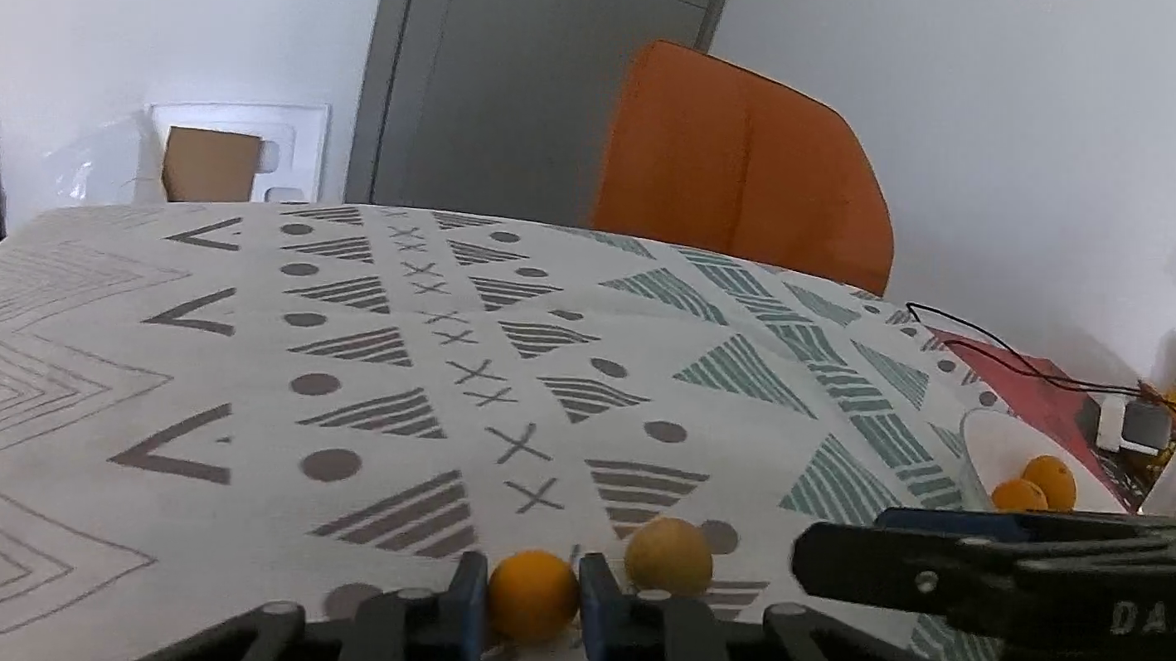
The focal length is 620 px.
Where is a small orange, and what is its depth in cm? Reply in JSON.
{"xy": [531, 588], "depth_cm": 13.7}
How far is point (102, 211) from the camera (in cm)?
28.6
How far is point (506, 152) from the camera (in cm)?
151.7
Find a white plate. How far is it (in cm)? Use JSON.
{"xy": [1000, 442], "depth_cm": 28.9}
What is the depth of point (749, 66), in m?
1.316
